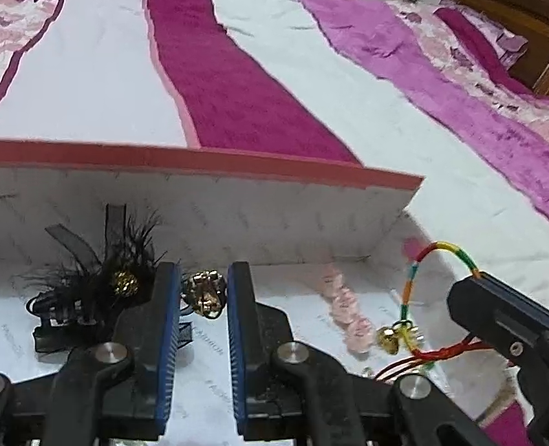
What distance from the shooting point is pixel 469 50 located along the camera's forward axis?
1.263 meters

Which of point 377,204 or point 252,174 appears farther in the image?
point 377,204

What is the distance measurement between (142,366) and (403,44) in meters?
1.255

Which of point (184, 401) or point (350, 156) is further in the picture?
point (350, 156)

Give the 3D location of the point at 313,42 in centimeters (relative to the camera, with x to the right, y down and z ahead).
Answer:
(10.8, -43.4, 89.7)

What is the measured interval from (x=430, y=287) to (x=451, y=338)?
0.039 meters

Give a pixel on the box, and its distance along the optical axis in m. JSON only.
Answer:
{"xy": [181, 164], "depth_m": 0.194}

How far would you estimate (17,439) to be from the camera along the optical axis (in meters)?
0.060

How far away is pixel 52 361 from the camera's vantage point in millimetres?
167

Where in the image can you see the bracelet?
(442,262)

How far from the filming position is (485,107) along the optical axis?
862 millimetres

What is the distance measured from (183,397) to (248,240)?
10.8cm

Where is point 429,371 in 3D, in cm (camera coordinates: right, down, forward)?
(10.3, 9.7, 23.2)

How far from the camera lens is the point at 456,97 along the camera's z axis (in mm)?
858

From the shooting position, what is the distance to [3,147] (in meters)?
0.151

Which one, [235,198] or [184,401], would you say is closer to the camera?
[184,401]

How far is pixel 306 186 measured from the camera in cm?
23.1

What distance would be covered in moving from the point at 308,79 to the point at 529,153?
48.7 centimetres

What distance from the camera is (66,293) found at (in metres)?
0.163
